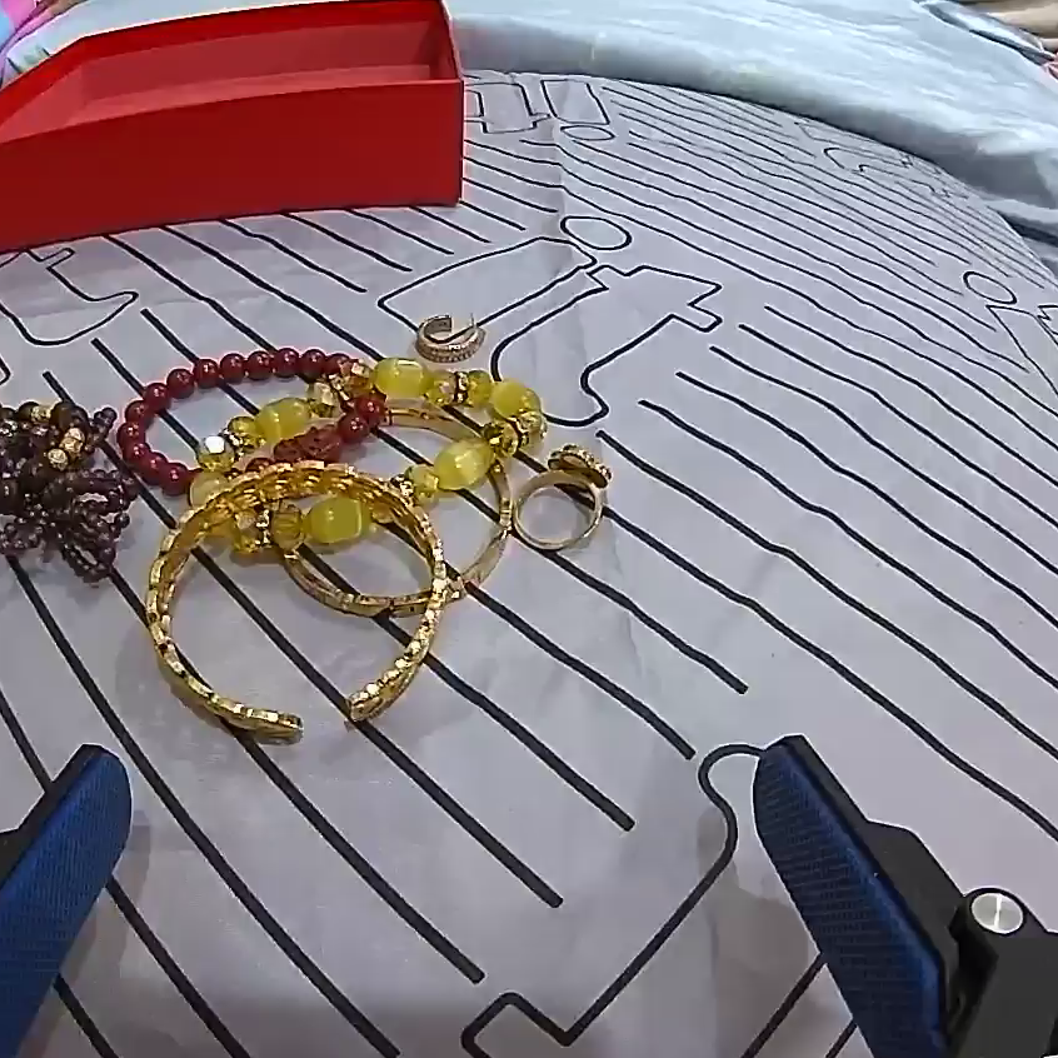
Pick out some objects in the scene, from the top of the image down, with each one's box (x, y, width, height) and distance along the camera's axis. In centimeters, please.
gold ring: [415, 314, 71, 51]; 21.7 cm
red bead bracelet: [115, 348, 273, 147]; 18.1 cm
gold bangle: [275, 404, 243, 214]; 16.0 cm
gold ring: [514, 445, 96, 108]; 17.5 cm
gold bangle: [145, 460, 306, 279]; 16.2 cm

